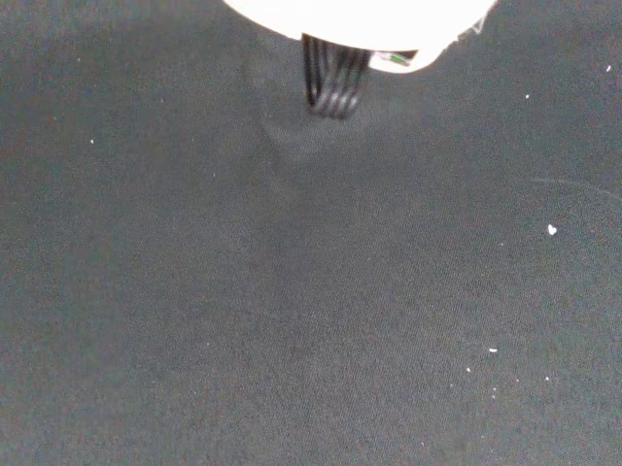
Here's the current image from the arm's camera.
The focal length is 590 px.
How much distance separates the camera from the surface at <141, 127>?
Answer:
about 283 mm
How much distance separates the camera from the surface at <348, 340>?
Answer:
about 280 mm
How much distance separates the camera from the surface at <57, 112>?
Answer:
about 286 mm
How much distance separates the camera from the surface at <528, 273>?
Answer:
about 270 mm
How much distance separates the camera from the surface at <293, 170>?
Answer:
about 278 mm
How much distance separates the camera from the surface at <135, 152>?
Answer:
about 284 mm
